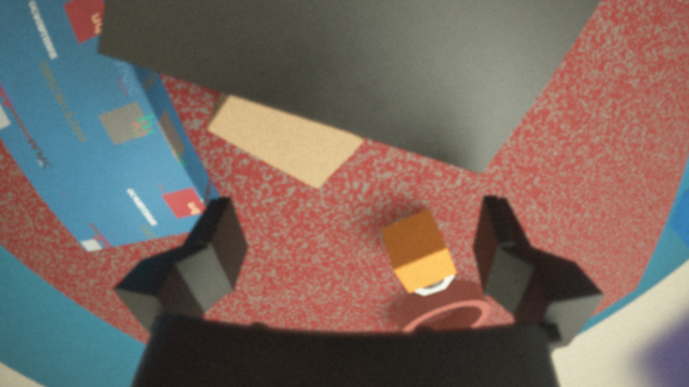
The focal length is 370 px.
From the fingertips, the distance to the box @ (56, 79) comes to 0.15 m.
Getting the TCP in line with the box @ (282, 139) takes 0.04 m to the left and 0.00 m up.
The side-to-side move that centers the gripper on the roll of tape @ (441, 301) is 0.06 m to the right.
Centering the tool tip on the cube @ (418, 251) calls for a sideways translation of 0.03 m to the right.
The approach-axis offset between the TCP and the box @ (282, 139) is 0.05 m.
